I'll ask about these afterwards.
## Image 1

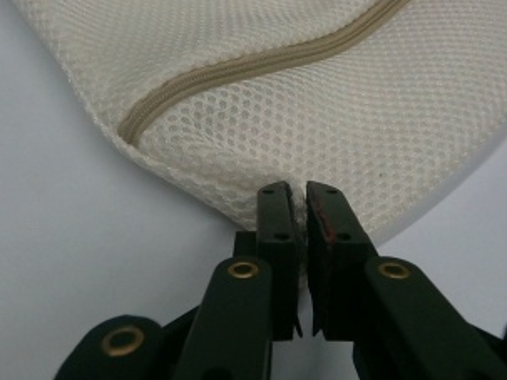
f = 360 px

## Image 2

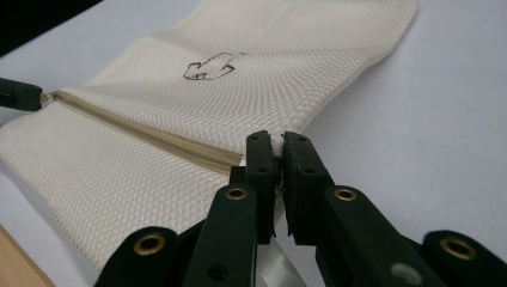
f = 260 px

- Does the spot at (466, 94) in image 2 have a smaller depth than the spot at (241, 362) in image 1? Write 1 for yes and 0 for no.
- 0
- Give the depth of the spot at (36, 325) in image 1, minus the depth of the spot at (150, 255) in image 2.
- 4.7 cm
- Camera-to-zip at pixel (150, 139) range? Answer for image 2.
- About 18.7 cm
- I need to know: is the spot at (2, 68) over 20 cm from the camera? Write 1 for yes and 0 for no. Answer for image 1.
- 0
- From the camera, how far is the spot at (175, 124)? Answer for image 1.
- About 10.6 cm
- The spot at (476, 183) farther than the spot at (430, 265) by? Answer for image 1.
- About 2.5 cm
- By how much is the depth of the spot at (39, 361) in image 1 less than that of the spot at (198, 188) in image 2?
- 3.5 cm
